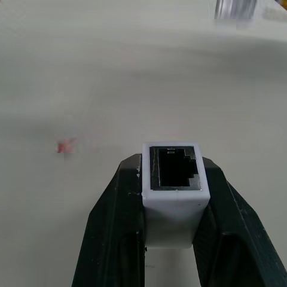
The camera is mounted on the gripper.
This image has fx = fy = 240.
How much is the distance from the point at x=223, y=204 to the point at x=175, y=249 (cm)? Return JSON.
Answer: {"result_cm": 3}
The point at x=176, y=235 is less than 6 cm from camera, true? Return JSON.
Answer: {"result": false}
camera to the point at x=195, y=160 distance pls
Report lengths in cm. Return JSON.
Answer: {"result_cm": 7}
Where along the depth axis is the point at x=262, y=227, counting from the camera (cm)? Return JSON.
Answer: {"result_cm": 6}
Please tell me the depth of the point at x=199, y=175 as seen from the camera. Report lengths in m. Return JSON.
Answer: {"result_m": 0.07}
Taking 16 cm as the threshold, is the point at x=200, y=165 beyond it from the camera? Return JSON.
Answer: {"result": false}
